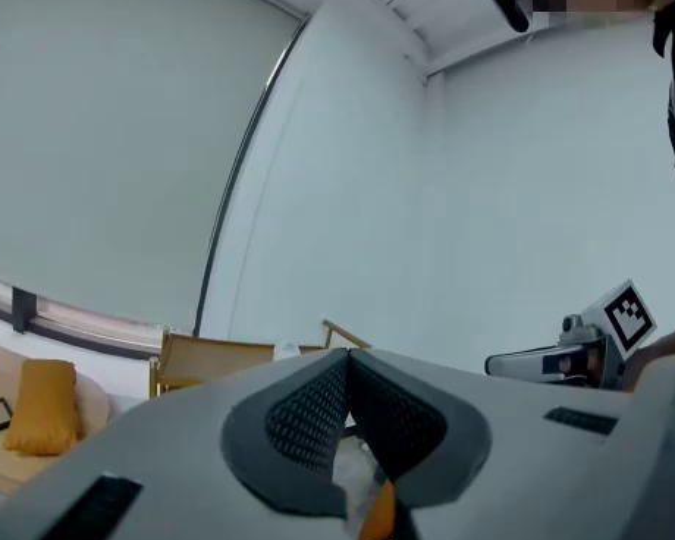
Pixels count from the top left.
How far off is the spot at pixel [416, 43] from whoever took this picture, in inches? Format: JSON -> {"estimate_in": 43.0}
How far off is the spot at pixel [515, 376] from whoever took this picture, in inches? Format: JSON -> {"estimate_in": 7.3}
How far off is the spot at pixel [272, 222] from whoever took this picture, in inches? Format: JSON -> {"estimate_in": 34.2}
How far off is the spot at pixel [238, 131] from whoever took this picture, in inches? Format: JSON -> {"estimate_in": 34.0}
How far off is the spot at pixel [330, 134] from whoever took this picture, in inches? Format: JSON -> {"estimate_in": 37.4}
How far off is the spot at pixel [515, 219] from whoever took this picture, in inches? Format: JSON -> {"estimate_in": 35.6}
